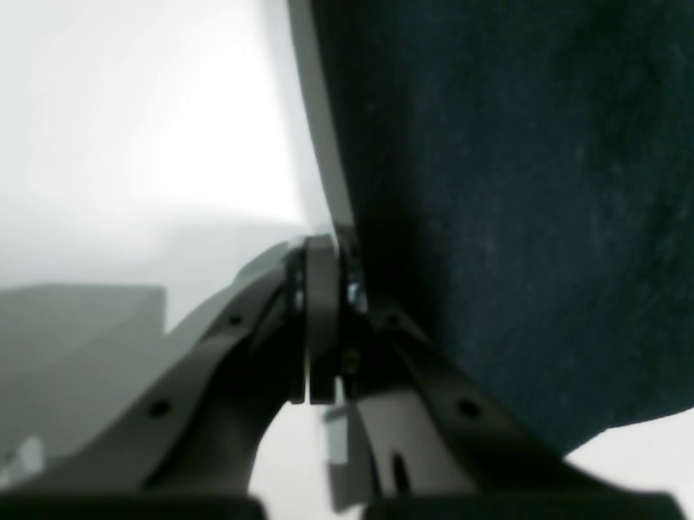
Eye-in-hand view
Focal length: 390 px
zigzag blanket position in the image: No zigzag blanket in view
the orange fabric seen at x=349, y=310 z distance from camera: Not in view
